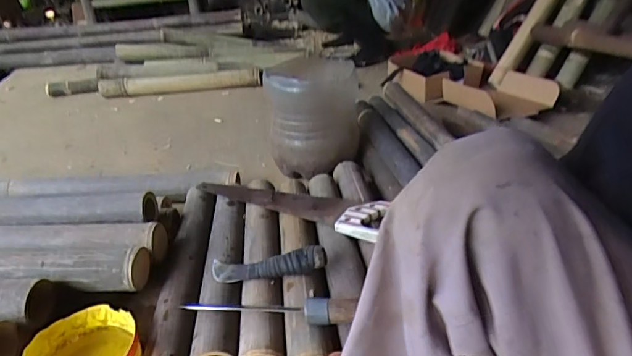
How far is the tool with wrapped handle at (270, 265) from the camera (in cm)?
78.3
